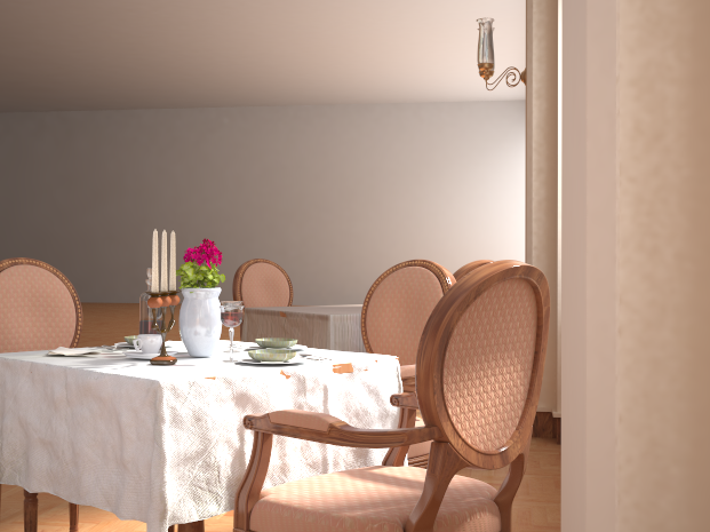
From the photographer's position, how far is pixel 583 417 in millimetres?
1128

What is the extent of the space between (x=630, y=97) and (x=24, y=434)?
186 centimetres

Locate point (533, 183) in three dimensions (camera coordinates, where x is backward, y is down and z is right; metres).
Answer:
(-5.36, -0.43, 0.94)

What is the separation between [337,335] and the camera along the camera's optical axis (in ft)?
15.1

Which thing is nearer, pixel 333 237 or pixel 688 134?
pixel 688 134

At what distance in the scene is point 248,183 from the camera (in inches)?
803

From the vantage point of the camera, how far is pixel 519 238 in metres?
19.6

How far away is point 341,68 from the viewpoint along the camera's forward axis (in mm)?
16268

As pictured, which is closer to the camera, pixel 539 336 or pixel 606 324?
pixel 606 324

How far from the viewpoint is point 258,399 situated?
2.29m

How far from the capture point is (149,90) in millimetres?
18453

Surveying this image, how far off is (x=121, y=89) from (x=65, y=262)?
4.51 metres

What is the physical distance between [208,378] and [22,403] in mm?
571

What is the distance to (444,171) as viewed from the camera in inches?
780

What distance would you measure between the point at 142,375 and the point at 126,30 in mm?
12140

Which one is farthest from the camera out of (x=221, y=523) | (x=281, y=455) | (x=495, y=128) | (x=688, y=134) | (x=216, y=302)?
(x=495, y=128)

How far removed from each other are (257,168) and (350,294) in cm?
315

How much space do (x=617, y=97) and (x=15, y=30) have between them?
13686 mm

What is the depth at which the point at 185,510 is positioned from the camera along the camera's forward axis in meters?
2.14

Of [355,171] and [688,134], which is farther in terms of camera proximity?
[355,171]

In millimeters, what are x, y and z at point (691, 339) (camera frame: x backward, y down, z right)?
(-1055, 75, 344)

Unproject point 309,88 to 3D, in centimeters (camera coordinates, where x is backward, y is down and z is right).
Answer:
(-1823, -320, -83)

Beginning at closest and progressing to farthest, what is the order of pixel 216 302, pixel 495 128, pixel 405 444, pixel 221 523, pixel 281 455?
pixel 405 444
pixel 281 455
pixel 216 302
pixel 221 523
pixel 495 128
